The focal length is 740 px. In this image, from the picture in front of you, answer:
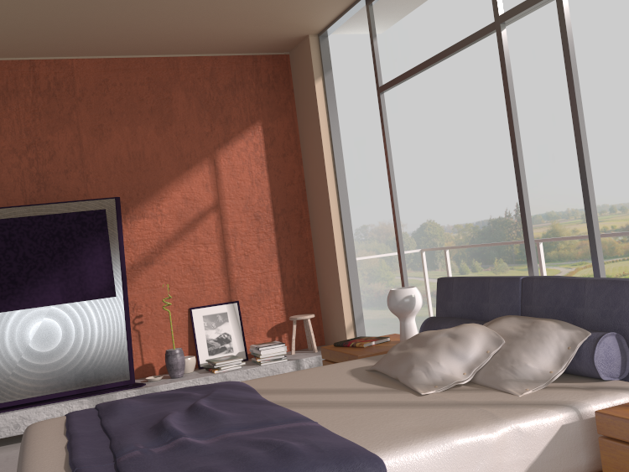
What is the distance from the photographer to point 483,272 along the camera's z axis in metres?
22.9

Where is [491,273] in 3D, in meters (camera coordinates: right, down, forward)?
(5.48, 1.16, 22.85)

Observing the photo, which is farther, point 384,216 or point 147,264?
point 384,216

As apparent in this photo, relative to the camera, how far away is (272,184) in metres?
7.16

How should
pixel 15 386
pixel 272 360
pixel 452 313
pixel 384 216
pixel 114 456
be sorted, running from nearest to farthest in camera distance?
1. pixel 114 456
2. pixel 452 313
3. pixel 15 386
4. pixel 272 360
5. pixel 384 216

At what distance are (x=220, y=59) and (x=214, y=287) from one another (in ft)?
7.04

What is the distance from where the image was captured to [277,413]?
9.85 feet

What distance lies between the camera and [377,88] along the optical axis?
587 centimetres

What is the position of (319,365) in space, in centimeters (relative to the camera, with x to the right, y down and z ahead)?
(5, 114, 661)

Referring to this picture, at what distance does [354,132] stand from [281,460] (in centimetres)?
2228

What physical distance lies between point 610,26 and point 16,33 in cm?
1974

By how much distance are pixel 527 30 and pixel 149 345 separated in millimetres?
18933

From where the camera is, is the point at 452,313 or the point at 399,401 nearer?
the point at 399,401

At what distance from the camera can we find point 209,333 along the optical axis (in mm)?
6811

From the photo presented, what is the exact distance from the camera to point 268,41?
682 cm

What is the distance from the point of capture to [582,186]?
3802mm

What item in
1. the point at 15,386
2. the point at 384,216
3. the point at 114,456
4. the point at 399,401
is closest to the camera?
the point at 114,456

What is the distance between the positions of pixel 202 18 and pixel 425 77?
18243 mm

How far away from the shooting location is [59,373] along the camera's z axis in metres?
5.97

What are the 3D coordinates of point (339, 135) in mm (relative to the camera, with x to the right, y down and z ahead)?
(227, -919, 6766)

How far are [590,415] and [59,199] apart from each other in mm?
5097

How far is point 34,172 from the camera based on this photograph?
643 centimetres

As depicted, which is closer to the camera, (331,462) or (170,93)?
(331,462)
